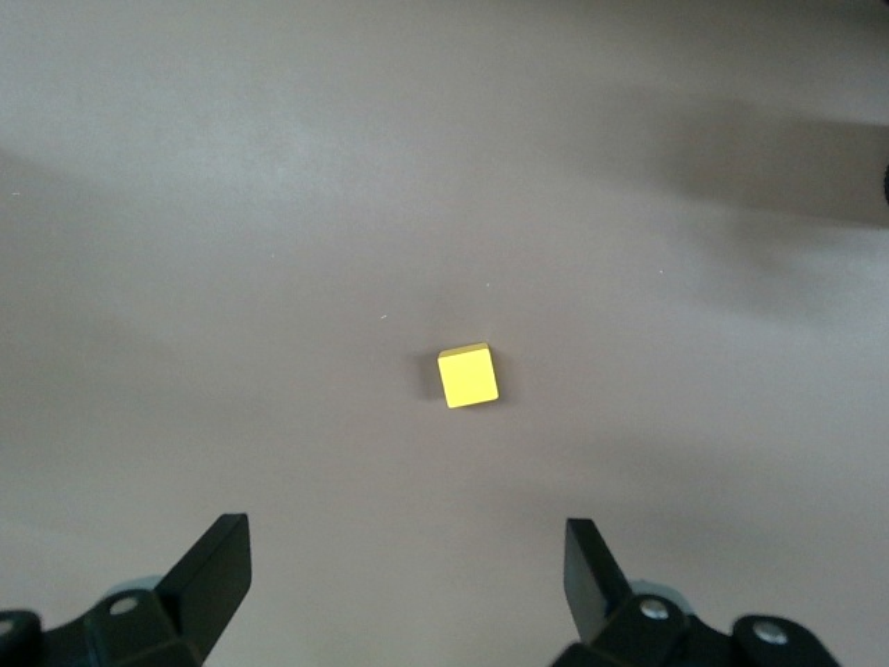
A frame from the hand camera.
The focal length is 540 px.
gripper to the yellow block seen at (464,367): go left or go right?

Right, I think.

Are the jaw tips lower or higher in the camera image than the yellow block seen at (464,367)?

In the camera image, the jaw tips appear lower than the yellow block seen at (464,367).

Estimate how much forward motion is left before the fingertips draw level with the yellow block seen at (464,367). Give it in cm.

Around 34.8 centimeters to go.

